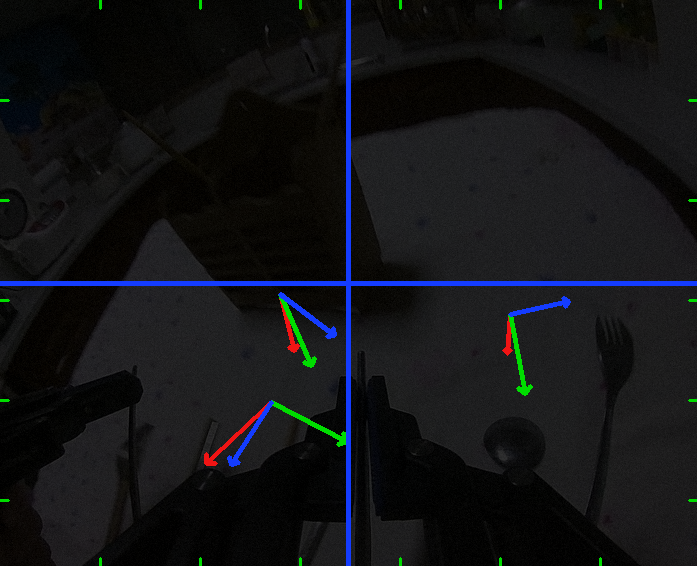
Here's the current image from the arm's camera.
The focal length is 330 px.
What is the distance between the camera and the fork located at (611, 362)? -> Around 15.1 cm.
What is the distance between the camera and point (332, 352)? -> Around 24.0 cm.
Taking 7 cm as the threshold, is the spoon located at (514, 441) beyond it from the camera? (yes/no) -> Yes.
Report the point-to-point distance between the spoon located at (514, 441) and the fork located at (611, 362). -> Around 8.3 cm.
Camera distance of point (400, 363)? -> Around 21.4 cm.
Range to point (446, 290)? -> Around 24.5 cm.
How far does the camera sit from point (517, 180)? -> Around 31.2 cm.
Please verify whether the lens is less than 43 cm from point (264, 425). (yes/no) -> Yes.
